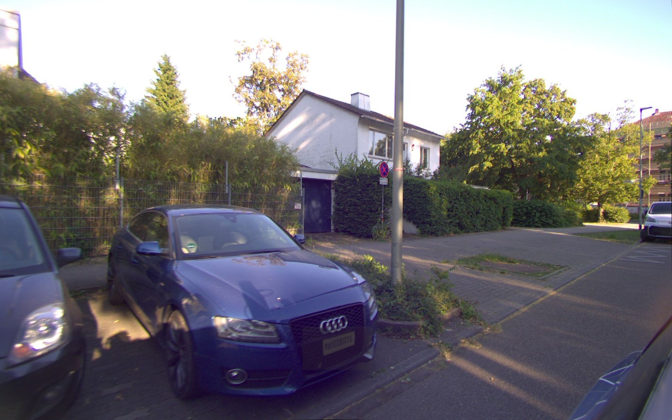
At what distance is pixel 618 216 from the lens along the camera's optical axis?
3426 cm

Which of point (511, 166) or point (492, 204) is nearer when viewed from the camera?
point (492, 204)

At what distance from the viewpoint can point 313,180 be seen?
1455 cm

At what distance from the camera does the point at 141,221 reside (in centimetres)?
450

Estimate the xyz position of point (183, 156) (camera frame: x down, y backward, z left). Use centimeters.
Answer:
(-118, -864, 368)

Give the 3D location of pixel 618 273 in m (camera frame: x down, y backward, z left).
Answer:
(1.46, -7.83, -6.48)

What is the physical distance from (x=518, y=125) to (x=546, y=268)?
24348 millimetres

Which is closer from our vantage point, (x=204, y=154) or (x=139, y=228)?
(x=139, y=228)

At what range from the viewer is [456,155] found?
35382 mm

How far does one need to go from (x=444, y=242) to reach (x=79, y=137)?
1107 cm

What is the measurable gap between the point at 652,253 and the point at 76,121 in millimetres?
16089

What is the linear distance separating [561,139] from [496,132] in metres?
4.68

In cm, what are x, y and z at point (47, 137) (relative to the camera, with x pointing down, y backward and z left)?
(-124, -647, 529)

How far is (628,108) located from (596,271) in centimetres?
3520

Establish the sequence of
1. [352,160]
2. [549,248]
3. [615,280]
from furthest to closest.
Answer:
1. [352,160]
2. [549,248]
3. [615,280]

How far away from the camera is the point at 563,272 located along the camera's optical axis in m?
7.72

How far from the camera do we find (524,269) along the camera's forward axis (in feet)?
25.9

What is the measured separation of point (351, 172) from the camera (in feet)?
46.5

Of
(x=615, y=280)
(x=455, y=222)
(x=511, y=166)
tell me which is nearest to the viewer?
(x=615, y=280)

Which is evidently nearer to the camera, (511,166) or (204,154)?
(204,154)

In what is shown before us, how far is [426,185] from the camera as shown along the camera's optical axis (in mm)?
15150

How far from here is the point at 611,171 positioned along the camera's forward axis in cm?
3240

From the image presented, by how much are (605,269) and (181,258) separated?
373 inches
